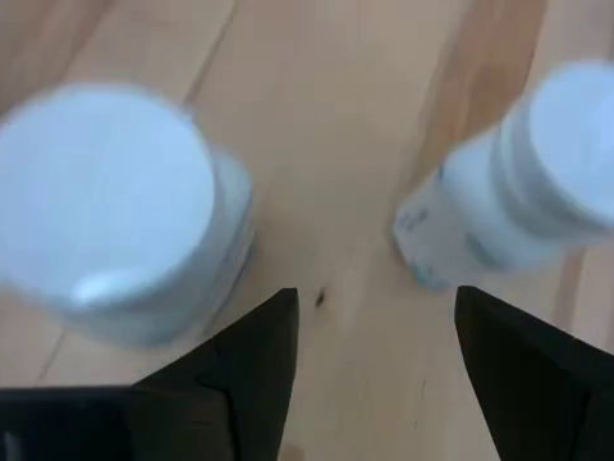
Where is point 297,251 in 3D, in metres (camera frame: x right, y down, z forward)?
(-0.003, 0.008, 0.156)

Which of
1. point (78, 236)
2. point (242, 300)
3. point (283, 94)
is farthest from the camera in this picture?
point (283, 94)

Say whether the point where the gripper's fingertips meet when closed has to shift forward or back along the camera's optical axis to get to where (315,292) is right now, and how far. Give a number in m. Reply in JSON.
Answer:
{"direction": "forward", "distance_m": 0.044}

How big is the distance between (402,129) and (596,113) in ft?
0.30

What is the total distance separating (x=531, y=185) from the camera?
8.3cm

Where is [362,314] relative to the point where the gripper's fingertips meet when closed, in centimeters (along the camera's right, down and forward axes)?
(0.2, 1.1, 4.4)

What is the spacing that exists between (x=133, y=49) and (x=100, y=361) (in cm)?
11.8

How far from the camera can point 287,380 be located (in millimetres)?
89

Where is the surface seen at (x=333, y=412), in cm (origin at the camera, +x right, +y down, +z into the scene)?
(0.9, 6.4, 14.3)

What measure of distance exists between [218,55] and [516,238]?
0.14 metres

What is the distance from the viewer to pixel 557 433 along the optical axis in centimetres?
6.1

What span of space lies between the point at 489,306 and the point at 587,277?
10.8cm

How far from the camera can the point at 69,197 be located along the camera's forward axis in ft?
0.23

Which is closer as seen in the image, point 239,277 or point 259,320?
point 259,320

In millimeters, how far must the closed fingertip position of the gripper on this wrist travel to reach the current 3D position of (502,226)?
37

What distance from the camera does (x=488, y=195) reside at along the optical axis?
0.10 meters

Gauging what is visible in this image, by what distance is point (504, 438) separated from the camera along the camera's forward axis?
0.08 meters

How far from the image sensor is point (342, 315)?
151mm

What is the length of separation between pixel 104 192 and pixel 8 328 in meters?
0.10

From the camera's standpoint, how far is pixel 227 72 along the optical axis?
0.17 meters

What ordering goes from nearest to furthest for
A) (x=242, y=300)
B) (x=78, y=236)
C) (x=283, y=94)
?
(x=78, y=236) → (x=242, y=300) → (x=283, y=94)

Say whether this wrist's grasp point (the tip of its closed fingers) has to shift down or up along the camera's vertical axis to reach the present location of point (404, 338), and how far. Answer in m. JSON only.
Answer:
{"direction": "down", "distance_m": 0.020}

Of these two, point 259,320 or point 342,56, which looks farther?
point 342,56

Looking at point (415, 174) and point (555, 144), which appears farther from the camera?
point (415, 174)

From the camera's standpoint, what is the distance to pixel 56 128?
2.90 inches

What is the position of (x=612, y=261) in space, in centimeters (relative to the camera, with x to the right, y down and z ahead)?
(13.0, 1.3, 16.5)

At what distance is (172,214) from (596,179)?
0.264 ft
